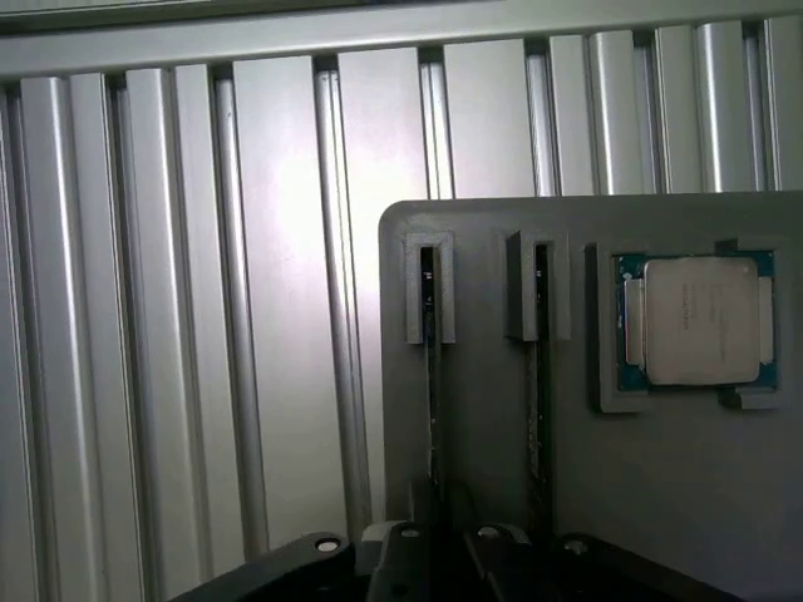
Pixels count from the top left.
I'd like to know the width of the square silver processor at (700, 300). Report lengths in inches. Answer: I'd say 1.5 in.
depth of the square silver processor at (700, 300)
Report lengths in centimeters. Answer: I'd say 16.1 cm.
